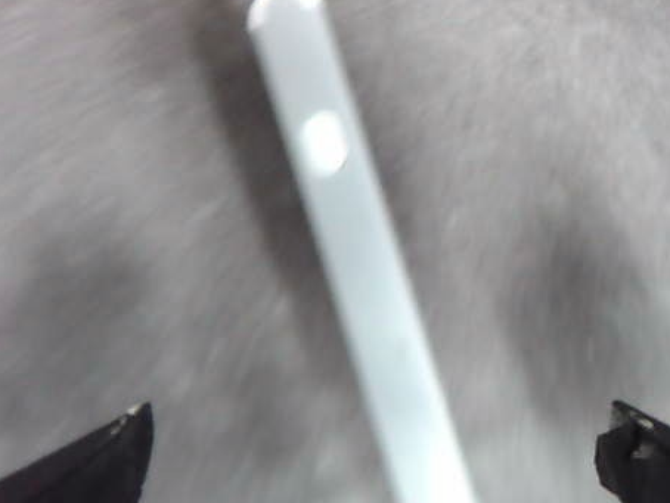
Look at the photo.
[INFO] depth to the spot at (493,99): 201mm
[INFO] the spot at (366,382) observed depth: 173mm
[INFO] the spot at (421,192) z distance from camera: 195mm
[INFO] the spot at (177,368) camera depth: 187mm
